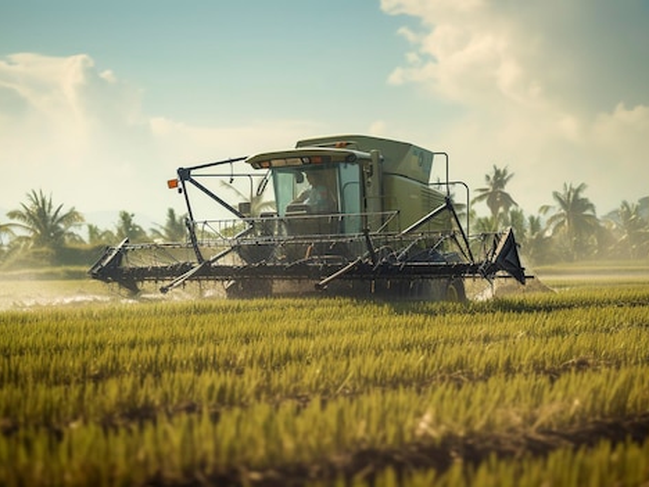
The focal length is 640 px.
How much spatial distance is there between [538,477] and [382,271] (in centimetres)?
700

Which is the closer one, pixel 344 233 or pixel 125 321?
pixel 125 321

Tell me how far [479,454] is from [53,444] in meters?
1.99

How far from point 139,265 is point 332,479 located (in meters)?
10.1

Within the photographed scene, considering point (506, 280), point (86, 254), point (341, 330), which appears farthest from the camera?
point (86, 254)

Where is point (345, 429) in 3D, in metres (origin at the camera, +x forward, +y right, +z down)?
(3.07, 0.10, 0.89)

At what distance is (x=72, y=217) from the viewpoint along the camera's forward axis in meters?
40.3

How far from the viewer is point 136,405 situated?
363 centimetres

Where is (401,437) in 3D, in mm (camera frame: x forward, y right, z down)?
(3104, 375, 945)

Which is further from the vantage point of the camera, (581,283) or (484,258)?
(581,283)

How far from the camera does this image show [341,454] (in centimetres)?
292

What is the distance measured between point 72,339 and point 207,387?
102 inches

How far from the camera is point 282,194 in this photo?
1107 centimetres

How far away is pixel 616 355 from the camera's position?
5.37m

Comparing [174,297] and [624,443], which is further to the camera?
[174,297]

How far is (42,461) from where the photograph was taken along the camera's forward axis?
8.52 ft

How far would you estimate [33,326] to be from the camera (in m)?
6.87

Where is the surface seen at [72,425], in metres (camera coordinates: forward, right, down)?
(3.21, -1.27, 0.92)

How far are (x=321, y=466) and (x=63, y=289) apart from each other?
56.4 feet

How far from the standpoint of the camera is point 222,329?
6.47 meters

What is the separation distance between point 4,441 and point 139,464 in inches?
24.5

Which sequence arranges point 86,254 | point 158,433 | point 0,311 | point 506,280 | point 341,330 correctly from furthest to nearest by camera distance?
point 86,254, point 506,280, point 0,311, point 341,330, point 158,433

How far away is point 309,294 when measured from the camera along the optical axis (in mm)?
10811
